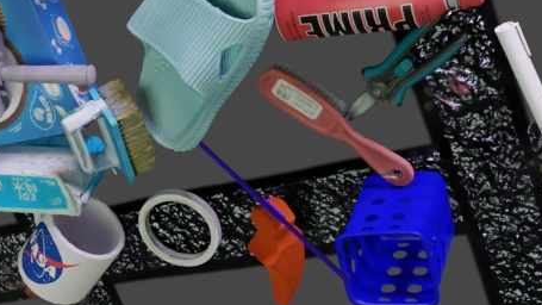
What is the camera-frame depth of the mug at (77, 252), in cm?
123.0
